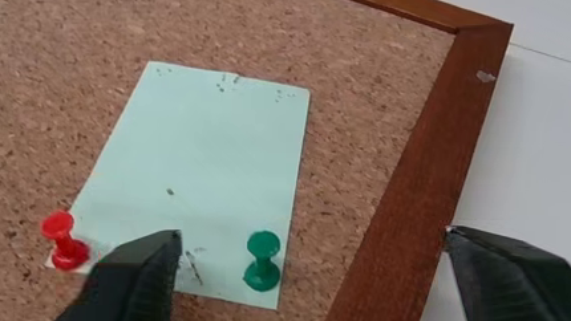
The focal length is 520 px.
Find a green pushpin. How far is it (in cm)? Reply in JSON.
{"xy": [264, 259], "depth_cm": 10.6}
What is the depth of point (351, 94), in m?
0.160
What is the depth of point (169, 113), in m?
0.145
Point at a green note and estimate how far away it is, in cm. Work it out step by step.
Location: (191, 181)
Endpoints: (97, 162), (294, 200)
Size in pixels = √((294 − 97)² + (200 − 162)²) = 201 px
Physical size ≈ 5.0 cm
Depth = focal length × physical size / size in pixels = 520 × 5.0 / 201 = 12.9 cm
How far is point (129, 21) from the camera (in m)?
0.173
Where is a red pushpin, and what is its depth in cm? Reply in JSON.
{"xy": [63, 240], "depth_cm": 10.6}
